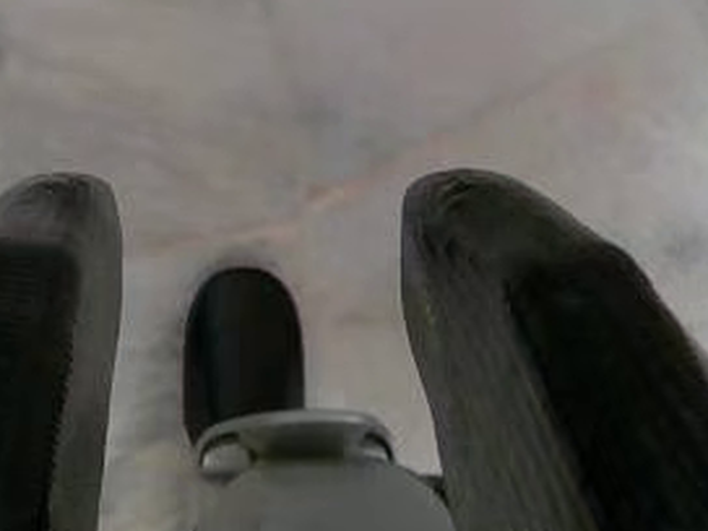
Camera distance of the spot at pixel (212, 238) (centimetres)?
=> 64.5 cm
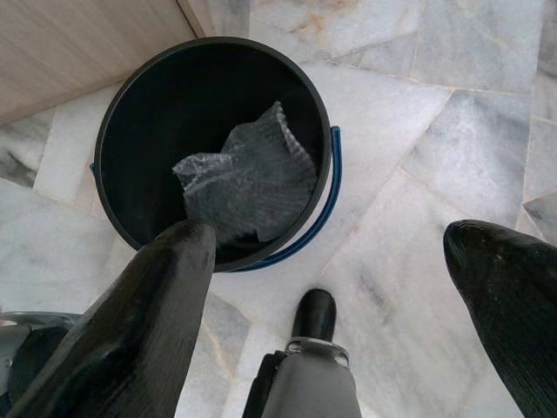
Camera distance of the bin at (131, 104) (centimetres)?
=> 45.3 cm
